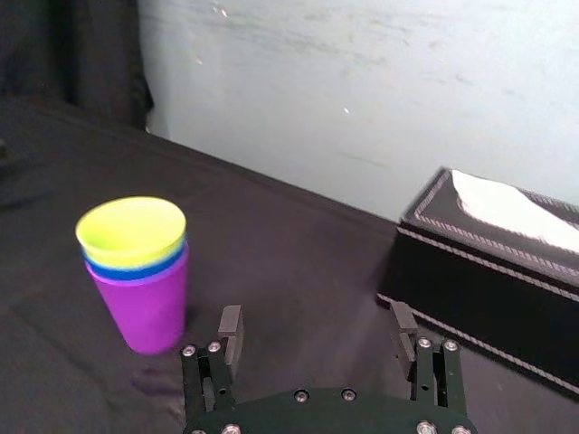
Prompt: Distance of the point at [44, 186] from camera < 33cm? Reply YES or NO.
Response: NO

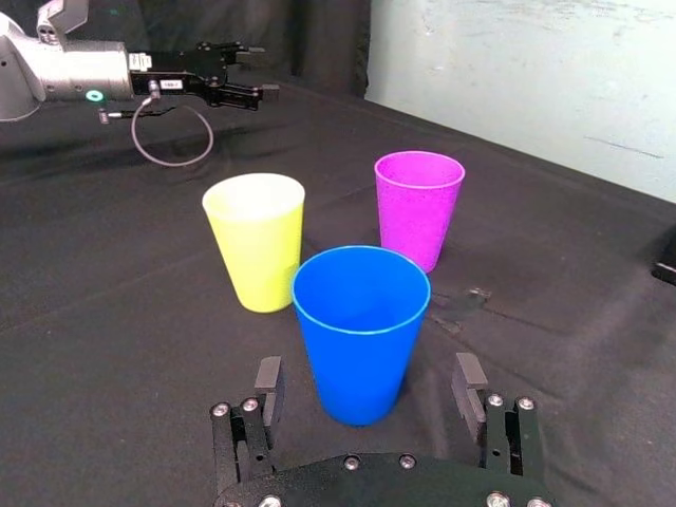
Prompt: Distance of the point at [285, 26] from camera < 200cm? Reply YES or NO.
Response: YES

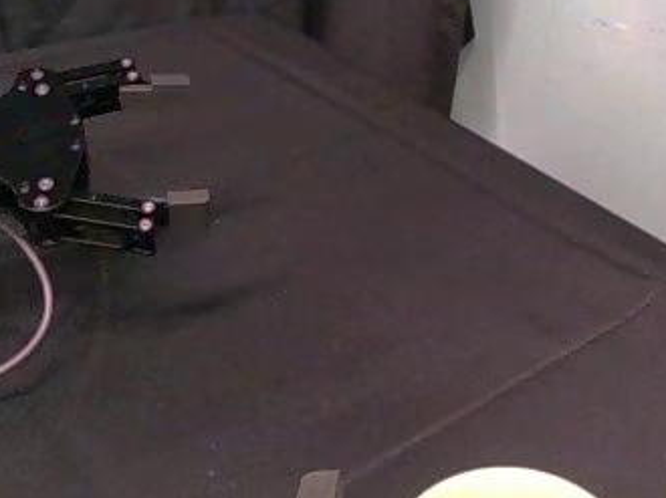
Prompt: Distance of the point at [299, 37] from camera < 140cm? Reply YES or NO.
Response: YES

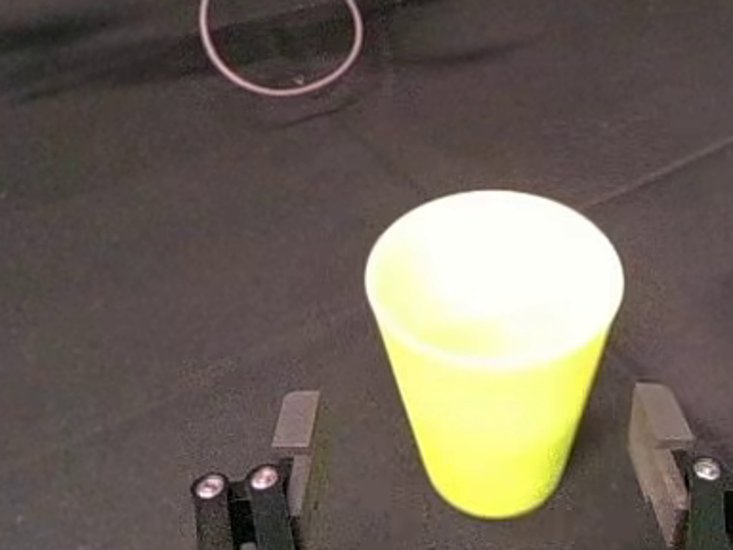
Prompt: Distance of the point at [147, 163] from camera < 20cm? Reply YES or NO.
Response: NO

